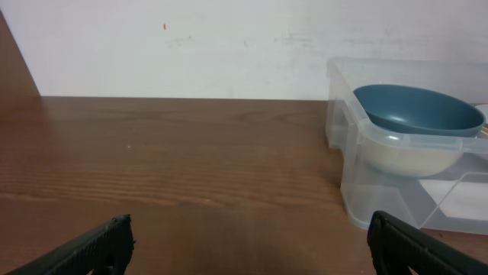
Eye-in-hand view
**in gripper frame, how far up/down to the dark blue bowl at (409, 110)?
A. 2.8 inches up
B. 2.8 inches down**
B

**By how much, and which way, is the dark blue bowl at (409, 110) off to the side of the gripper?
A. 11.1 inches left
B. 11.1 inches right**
B

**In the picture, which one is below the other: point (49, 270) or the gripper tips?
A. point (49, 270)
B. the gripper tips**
A

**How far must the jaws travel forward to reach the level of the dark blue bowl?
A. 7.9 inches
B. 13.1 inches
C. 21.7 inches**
B

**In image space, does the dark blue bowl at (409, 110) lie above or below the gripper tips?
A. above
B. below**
A

